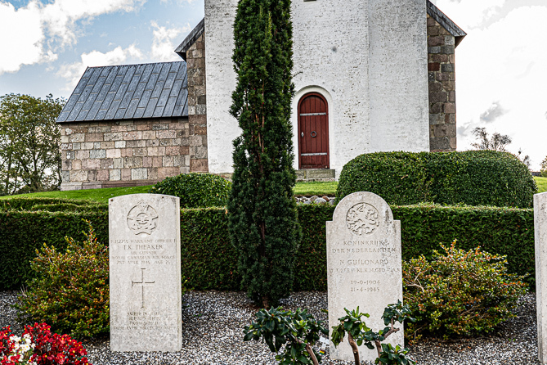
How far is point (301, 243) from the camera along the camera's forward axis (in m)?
7.11

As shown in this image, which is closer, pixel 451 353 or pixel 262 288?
pixel 451 353

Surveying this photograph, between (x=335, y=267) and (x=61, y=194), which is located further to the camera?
(x=61, y=194)

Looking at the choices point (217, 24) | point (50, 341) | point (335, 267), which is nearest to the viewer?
point (50, 341)

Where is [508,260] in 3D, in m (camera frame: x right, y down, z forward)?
(3.34, 1.12, 6.78)

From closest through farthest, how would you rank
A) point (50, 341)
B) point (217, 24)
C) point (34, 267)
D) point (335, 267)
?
point (50, 341) < point (335, 267) < point (34, 267) < point (217, 24)

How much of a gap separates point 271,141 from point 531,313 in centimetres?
397

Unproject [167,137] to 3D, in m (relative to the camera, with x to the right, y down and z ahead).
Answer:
(-3.60, -1.53, 15.84)

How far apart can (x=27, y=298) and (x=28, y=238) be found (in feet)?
7.32

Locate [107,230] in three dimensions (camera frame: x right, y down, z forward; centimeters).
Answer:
(-264, 76, 736)

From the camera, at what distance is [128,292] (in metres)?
4.97

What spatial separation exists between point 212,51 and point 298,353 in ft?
38.8

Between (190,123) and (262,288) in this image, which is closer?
(262,288)

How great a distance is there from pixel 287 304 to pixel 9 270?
463 centimetres

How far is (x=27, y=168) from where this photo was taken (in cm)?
2351

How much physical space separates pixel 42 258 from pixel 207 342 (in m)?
2.54

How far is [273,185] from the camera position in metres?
6.24

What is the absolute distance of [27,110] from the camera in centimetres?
2320

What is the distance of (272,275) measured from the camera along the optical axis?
616 centimetres

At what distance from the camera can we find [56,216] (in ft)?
24.4

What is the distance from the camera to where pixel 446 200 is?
9089mm

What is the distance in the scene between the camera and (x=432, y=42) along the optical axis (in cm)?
1354

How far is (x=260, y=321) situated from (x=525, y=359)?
3.15 metres
